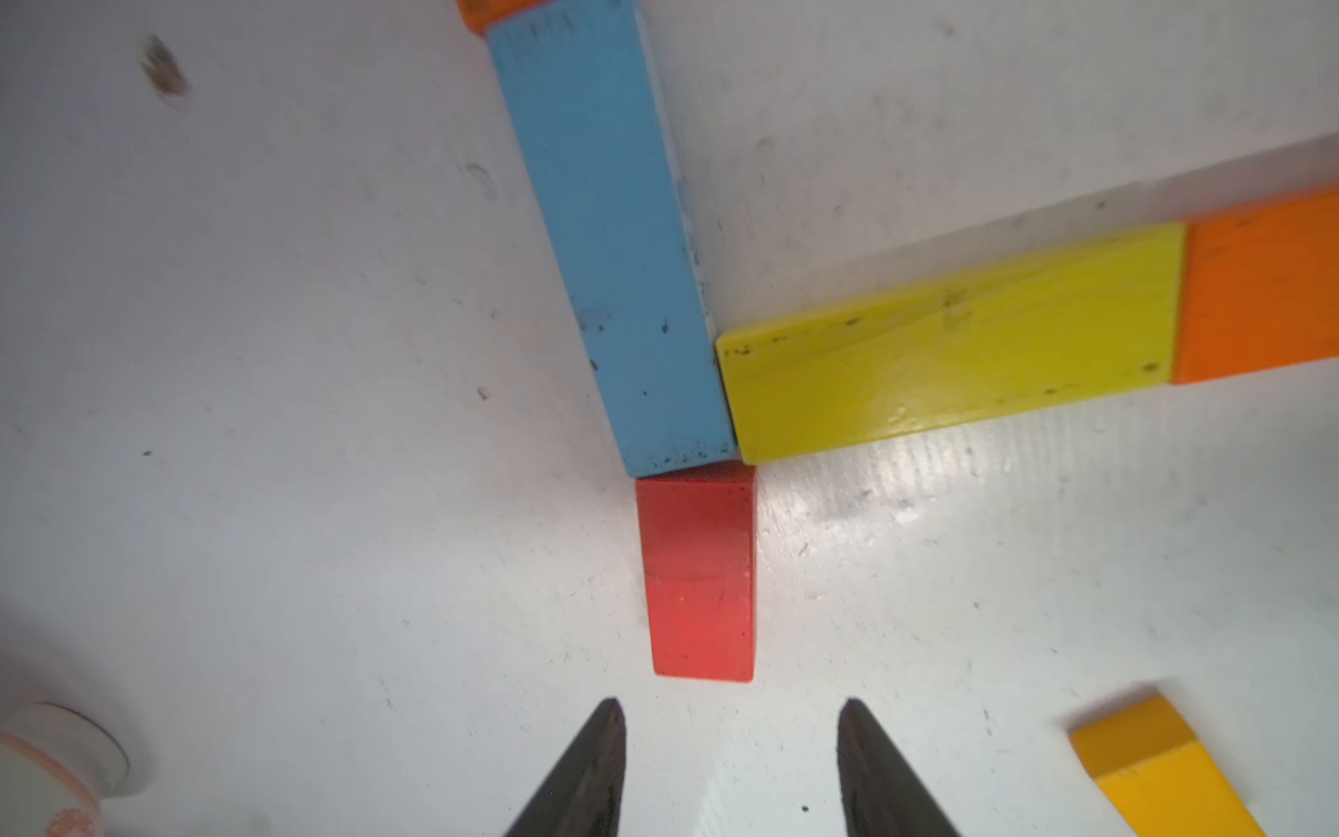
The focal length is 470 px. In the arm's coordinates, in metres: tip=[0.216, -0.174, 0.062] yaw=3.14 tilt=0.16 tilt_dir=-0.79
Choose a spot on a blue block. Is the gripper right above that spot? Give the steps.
Blue block: at (569, 50)
Going straight down, the gripper lands at: (718, 609)
Offset right in the image: about -0.026 m
Offset up in the image: about 0.114 m
Image right, in the arm's axes = (cos(yaw), sin(yaw)) = (cos(3.14), sin(3.14)) = (-1.000, 0.002)
Image up, in the arm's axes = (-sin(yaw), cos(yaw)) = (-0.002, -1.000)
Move = offset right * image right + offset up * image up = -0.026 * (-1.000, 0.002) + 0.114 * (-0.002, -1.000) = (0.026, -0.114) m
New position = tip + move = (0.216, -0.174) + (0.026, -0.114) = (0.242, -0.288) m
Length of the move = sqrt(0.026^2 + (-0.114)^2) = 0.117 m
Lined up (within 0.02 m)? 0.117 >= 0.02, so no
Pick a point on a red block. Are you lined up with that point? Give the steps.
Red block: at (694, 507)
Going straight down, the gripper lands at: (718, 609)
Offset right in the image: about -0.005 m
Offset up in the image: about 0.028 m
Image right, in the arm's axes = (cos(yaw), sin(yaw)) = (cos(3.14), sin(3.14)) = (-1.000, 0.002)
Image up, in the arm's axes = (-sin(yaw), cos(yaw)) = (-0.002, -1.000)
Move = offset right * image right + offset up * image up = -0.005 * (-1.000, 0.002) + 0.028 * (-0.002, -1.000) = (0.005, -0.028) m
New position = tip + move = (0.216, -0.174) + (0.005, -0.028) = (0.221, -0.202) m
Length of the move = sqrt(0.005^2 + (-0.028)^2) = 0.028 m
Lined up (within 0.02 m)? 0.028 >= 0.02, so no
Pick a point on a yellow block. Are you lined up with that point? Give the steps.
Yellow block: at (1043, 329)
Going straight down, the gripper lands at: (718, 609)
Offset right in the image: about 0.063 m
Offset up in the image: about 0.068 m
Image right, in the arm's axes = (cos(yaw), sin(yaw)) = (cos(3.14), sin(3.14)) = (-1.000, 0.002)
Image up, in the arm's axes = (-sin(yaw), cos(yaw)) = (-0.002, -1.000)
Move = offset right * image right + offset up * image up = 0.063 * (-1.000, 0.002) + 0.068 * (-0.002, -1.000) = (-0.063, -0.068) m
New position = tip + move = (0.216, -0.174) + (-0.063, -0.068) = (0.153, -0.242) m
Length of the move = sqrt((-0.063)^2 + (-0.068)^2) = 0.093 m
Lined up (within 0.02 m)? 0.093 >= 0.02, so no
